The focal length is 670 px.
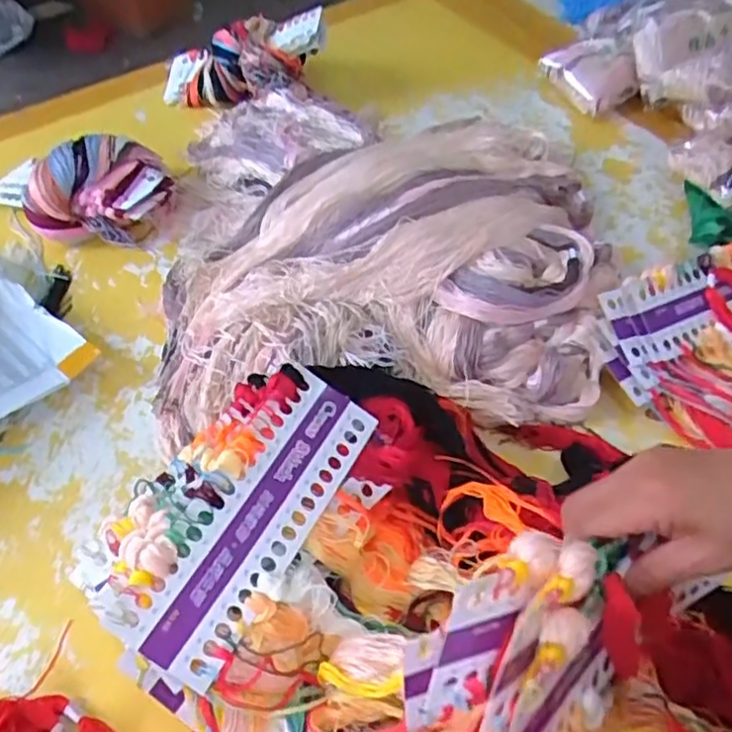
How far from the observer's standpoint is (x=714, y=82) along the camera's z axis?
3.044 ft

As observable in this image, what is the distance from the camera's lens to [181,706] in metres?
0.469

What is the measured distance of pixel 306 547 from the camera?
0.520 metres

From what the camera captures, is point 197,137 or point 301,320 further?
point 197,137

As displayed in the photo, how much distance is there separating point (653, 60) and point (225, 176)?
71.4 centimetres

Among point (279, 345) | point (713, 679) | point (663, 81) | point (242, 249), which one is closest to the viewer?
point (713, 679)

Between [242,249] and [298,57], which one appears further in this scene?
[298,57]

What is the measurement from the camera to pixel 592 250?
2.477ft

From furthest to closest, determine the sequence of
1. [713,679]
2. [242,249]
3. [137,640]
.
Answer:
[242,249] > [713,679] > [137,640]

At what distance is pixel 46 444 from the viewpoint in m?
0.677

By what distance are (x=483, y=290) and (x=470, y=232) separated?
0.225 ft

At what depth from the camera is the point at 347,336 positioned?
0.678 m

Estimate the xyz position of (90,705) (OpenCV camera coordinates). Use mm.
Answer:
(-221, 272, 536)

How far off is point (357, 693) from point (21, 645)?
29.9 centimetres

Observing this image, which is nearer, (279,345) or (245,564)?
(245,564)

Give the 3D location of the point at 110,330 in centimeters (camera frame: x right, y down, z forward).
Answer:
(-29.6, -4.1, 77.4)

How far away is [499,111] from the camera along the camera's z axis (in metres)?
1.055

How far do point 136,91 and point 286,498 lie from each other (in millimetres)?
772

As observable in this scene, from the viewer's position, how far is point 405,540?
59.0cm

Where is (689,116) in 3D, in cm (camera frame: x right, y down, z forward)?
(52.4, -40.4, 108.3)

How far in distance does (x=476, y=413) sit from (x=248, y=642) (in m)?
0.325

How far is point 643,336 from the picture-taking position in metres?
0.707

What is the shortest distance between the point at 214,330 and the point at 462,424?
27.5 centimetres
